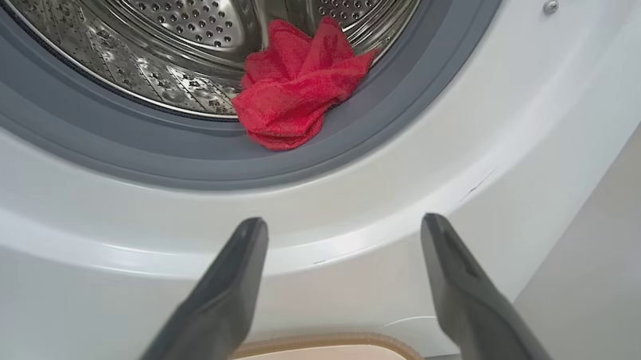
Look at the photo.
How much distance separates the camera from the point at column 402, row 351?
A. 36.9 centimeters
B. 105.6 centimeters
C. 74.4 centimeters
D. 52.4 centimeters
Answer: A.
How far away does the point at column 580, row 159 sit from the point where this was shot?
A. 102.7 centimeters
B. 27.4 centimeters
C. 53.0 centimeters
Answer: B.
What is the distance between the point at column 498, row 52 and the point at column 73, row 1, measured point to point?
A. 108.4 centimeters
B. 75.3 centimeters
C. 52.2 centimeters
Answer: C.
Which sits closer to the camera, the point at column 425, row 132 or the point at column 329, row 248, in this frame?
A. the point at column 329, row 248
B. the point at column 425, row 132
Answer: B.
